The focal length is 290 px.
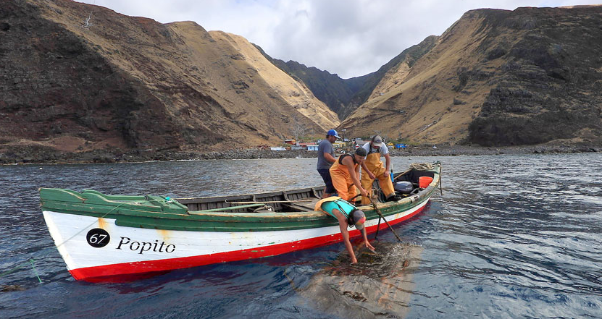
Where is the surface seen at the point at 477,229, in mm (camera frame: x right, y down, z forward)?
(5933, 2377, 9764)

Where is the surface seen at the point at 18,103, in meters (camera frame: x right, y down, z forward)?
(-56.24, -11.05, 57.77)

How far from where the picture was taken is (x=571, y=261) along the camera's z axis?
694cm

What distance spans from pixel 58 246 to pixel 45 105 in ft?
244

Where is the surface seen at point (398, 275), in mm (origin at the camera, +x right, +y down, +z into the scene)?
(2142, 2543, 6321)

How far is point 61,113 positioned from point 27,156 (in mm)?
14365

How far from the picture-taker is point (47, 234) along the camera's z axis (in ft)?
31.4

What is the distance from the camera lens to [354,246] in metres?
8.15

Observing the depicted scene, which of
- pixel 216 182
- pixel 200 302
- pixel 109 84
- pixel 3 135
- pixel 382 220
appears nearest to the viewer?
pixel 200 302

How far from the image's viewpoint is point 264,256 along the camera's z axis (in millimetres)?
7016

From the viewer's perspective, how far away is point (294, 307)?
5224mm

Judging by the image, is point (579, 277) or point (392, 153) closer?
point (579, 277)

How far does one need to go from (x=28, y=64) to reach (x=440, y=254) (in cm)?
8344

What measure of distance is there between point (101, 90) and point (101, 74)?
12.6 feet

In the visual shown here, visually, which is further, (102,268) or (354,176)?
(354,176)

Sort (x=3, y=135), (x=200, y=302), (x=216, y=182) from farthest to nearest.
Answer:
(x=3, y=135)
(x=216, y=182)
(x=200, y=302)

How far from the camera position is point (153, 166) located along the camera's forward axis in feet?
145

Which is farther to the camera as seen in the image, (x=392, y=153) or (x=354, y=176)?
(x=392, y=153)

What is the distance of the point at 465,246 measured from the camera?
8.25m

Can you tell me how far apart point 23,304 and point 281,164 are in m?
45.8

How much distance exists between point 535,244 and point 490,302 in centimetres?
421

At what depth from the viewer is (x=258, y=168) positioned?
41.7m

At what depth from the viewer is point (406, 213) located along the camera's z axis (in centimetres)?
1053
